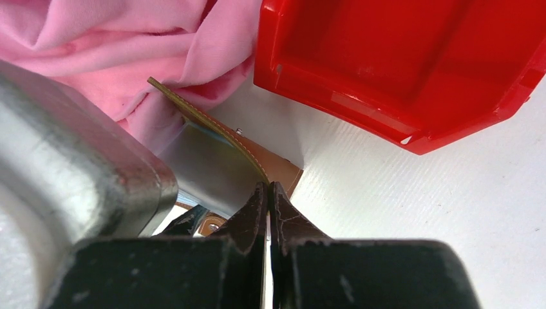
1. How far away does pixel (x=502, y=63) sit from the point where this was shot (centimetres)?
12.8 centimetres
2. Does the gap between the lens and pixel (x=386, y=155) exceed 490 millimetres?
no
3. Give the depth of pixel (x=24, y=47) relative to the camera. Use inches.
6.7 inches
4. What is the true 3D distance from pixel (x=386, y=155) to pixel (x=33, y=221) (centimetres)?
21.1 centimetres
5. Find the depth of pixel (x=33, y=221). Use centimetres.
5.1 centimetres
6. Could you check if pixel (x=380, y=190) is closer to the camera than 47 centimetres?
yes
